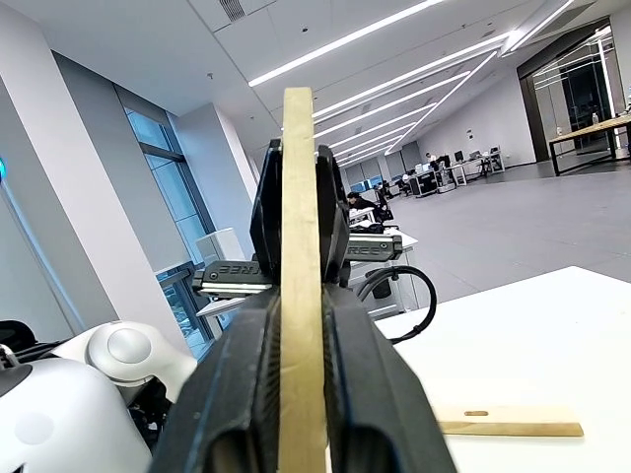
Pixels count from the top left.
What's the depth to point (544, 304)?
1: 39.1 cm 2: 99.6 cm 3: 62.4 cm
3: 62.4 cm

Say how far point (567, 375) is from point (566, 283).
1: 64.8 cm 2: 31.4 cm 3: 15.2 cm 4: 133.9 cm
2: 31.4 cm

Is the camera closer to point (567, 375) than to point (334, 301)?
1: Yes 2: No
2: No

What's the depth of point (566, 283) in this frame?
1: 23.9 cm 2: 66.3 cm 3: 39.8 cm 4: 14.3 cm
2: 66.3 cm

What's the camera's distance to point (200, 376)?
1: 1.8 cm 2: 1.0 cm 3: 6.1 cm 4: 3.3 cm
3: 6.1 cm

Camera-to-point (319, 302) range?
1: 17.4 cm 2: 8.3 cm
2: 8.3 cm

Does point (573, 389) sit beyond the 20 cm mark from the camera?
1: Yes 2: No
1: Yes

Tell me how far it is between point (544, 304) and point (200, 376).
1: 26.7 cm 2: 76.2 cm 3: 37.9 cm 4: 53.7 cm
2: 76.2 cm

